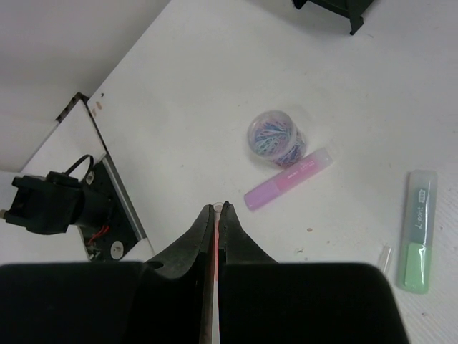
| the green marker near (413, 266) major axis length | 12 cm |
